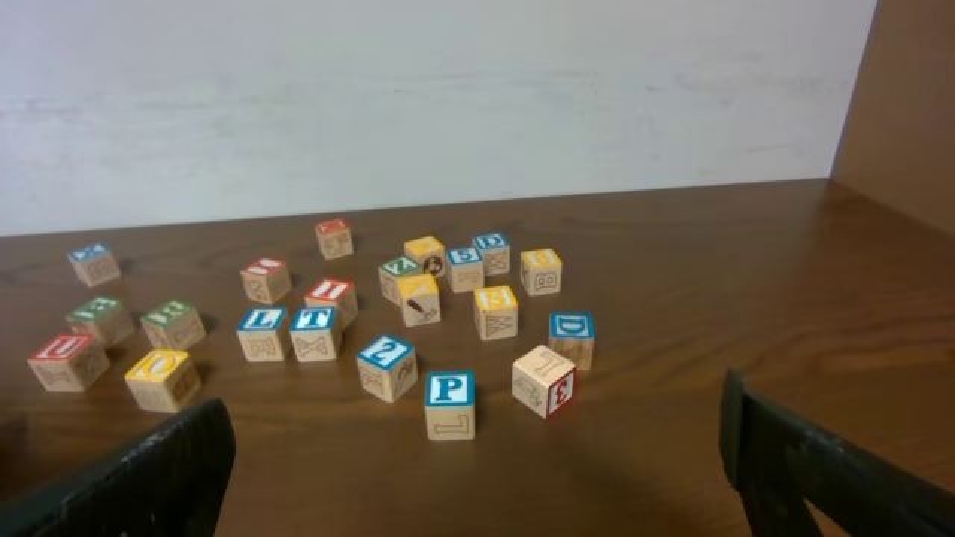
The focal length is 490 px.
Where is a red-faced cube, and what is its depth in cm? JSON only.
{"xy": [67, 363], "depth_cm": 33.7}
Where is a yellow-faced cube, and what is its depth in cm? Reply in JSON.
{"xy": [164, 382], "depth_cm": 31.3}
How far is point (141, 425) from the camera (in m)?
0.322
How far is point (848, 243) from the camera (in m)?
0.501
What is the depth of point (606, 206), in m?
0.600
